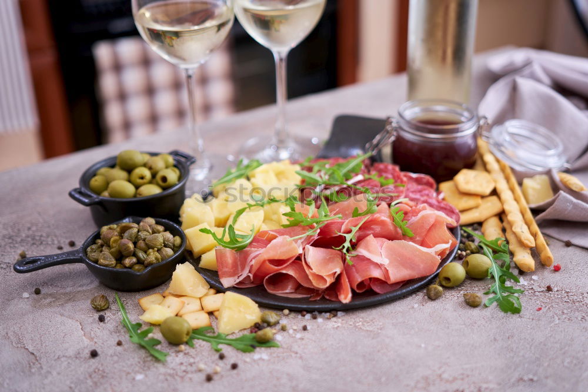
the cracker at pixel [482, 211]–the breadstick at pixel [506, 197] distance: 1.1 in
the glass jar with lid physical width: 3.3 in
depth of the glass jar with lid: 35.7 in
